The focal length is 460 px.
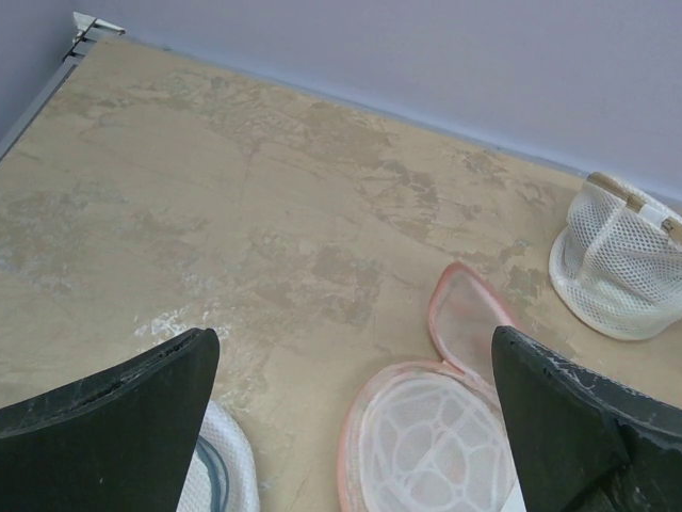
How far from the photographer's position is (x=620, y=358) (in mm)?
481

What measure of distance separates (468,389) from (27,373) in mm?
379

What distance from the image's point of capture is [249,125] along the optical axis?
55.3cm

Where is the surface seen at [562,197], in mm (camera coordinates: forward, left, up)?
(587, -294, 77)

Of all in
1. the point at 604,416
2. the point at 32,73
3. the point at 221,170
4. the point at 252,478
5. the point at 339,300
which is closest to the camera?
the point at 604,416

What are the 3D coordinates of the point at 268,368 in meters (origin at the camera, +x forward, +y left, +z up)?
(0.415, 0.064, -0.101)

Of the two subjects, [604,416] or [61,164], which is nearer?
[604,416]

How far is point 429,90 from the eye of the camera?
584mm

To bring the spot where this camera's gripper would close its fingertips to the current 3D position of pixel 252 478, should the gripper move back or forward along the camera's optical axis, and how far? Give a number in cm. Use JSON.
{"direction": "forward", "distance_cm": 18.8}

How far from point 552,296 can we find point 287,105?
1.291 ft

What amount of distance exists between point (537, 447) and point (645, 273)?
424mm

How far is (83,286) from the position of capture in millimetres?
425

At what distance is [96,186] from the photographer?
478mm

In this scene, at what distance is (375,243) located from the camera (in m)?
0.50

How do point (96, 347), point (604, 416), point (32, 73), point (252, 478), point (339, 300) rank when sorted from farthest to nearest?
point (32, 73)
point (339, 300)
point (96, 347)
point (252, 478)
point (604, 416)

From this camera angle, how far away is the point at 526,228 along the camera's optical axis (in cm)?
55.0

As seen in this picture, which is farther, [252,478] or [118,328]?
[118,328]

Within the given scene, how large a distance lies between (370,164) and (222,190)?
6.93 inches

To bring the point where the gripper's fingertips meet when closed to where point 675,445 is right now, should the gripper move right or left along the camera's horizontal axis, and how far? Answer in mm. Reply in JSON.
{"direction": "right", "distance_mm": 39}

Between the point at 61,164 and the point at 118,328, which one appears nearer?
the point at 118,328

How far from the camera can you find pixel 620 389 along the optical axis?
0.09m

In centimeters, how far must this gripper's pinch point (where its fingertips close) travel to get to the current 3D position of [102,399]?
7.7

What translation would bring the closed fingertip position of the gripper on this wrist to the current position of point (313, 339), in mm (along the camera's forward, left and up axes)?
(288, 29, -53)

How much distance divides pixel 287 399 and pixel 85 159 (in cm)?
32.3

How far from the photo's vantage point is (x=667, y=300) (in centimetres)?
44.1

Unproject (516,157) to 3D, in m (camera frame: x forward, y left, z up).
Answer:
(0.611, -0.240, 0.135)

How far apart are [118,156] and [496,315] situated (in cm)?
42.4
